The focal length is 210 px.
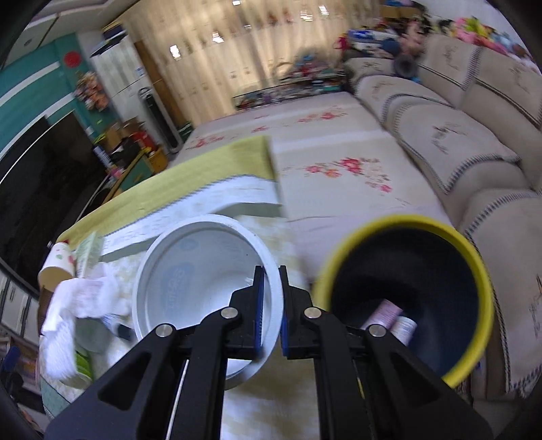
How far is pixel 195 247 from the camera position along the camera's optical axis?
0.378 feet

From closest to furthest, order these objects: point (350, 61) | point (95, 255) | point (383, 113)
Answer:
point (95, 255)
point (383, 113)
point (350, 61)

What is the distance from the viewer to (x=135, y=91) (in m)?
1.660

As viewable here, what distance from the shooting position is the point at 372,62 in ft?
4.004

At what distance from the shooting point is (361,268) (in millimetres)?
266

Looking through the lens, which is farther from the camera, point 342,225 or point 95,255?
point 342,225

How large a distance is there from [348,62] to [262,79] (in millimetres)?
1188

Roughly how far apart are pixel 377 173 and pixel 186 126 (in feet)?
7.464

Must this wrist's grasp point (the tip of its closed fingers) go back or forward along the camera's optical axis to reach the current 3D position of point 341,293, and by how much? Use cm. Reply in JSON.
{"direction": "forward", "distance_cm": 12.6}

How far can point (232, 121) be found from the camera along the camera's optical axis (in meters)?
1.958

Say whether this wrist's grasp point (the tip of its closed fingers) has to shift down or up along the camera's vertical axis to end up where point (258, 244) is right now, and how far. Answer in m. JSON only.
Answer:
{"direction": "up", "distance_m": 0.026}

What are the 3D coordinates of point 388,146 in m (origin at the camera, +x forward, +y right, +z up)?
(1.052, 0.720, 0.456)

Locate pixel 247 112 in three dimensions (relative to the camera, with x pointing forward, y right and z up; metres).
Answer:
(2.022, -0.232, 1.172)

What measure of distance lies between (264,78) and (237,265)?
9.029 ft

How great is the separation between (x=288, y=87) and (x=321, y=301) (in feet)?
7.769

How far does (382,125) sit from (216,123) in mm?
1712

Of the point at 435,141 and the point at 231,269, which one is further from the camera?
the point at 435,141

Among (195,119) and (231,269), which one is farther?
(195,119)

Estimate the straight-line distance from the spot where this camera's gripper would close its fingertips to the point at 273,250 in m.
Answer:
0.076

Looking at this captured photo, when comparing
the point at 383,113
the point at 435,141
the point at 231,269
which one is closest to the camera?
the point at 231,269

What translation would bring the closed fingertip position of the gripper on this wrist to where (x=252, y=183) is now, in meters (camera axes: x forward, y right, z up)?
(0.140, -0.023, 0.086)

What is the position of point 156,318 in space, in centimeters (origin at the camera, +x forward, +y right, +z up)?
(10.5, -7.0, -6.0)

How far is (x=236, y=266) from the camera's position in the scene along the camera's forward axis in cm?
12.4

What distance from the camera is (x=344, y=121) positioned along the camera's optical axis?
136.4 centimetres

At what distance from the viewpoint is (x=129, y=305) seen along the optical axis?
20.3cm

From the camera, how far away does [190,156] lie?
1661 millimetres

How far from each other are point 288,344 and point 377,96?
154.5 cm
